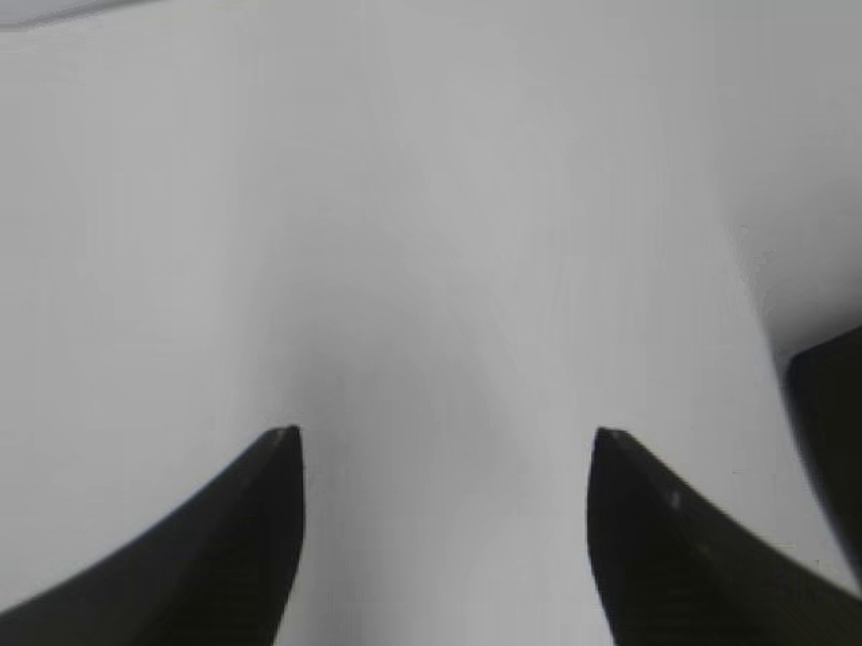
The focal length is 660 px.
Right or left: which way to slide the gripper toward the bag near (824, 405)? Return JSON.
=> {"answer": "right"}
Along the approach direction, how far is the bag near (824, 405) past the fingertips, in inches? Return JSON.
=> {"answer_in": 6.3}
